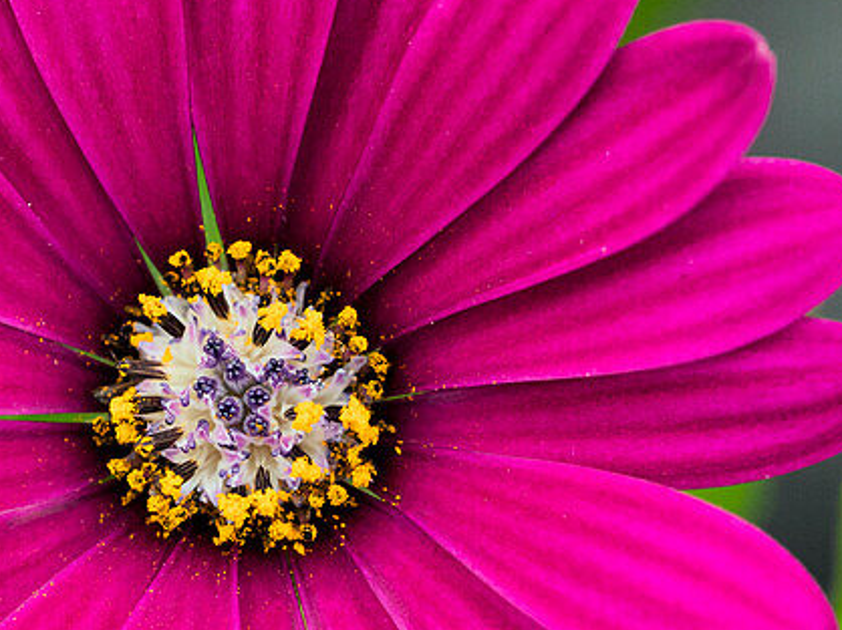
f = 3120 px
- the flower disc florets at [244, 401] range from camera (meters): 0.165
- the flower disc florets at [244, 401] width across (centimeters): 1.5
